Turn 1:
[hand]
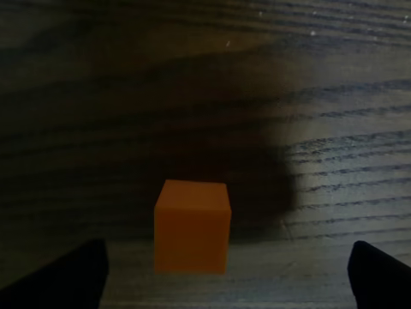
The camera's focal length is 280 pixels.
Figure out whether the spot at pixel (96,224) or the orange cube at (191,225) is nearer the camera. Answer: The orange cube at (191,225)
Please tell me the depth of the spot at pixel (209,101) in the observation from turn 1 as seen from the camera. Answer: Approximately 110 millimetres
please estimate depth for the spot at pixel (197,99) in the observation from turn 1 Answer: Approximately 110 millimetres
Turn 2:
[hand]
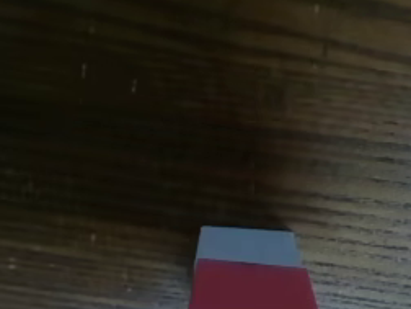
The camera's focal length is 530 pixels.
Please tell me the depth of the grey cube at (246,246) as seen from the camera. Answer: Approximately 133 millimetres
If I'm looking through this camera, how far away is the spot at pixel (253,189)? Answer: Approximately 143 millimetres
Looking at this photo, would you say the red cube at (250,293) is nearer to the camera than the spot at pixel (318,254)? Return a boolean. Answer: True
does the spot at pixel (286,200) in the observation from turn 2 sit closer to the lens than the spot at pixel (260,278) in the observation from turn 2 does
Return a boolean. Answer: False
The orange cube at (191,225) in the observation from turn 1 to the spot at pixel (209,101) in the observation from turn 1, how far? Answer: Approximately 48 millimetres
